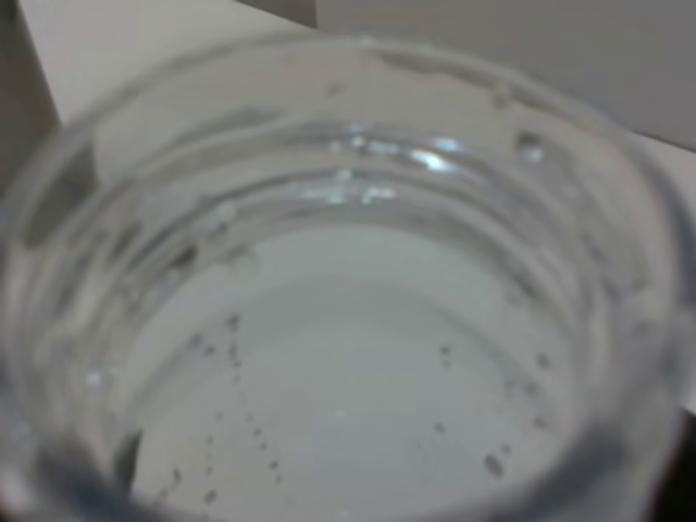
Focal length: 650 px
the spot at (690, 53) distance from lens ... 30 centimeters.
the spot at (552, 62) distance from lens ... 34 centimeters.
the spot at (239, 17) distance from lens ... 36 centimeters.
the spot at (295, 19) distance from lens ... 36 centimeters.
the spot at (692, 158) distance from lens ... 30 centimeters.
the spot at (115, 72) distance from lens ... 33 centimeters.
